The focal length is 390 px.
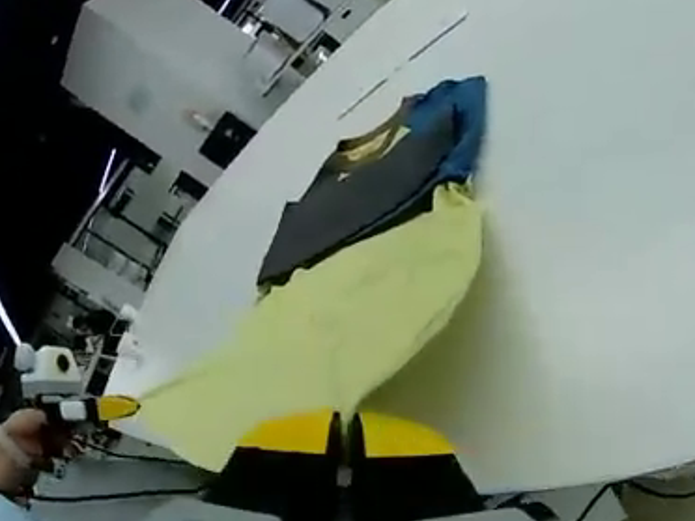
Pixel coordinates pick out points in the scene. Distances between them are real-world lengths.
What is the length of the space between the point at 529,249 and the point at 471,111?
0.17 metres

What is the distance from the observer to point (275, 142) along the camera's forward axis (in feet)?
3.43

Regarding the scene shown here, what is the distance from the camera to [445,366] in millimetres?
223

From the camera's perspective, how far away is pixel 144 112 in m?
2.88

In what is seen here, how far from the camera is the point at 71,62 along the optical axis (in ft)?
8.21

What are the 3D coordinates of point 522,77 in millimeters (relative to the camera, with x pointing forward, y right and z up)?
(302, 159, 161)

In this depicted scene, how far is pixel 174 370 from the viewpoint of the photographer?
67.1cm

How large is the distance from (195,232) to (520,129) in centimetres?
129.8

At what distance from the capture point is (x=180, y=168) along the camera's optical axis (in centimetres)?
334.5

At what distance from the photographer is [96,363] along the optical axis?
4305 millimetres

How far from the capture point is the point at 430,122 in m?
0.36

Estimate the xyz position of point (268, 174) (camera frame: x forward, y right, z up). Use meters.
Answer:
(0.883, -0.184, 0.197)

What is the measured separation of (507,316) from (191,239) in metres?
1.35

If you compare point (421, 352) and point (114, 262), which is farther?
point (114, 262)

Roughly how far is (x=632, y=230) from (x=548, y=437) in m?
0.11

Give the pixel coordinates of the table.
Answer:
(692, 122)

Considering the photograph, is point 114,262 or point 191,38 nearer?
point 191,38

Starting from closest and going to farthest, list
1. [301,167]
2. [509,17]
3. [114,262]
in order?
1. [509,17]
2. [301,167]
3. [114,262]
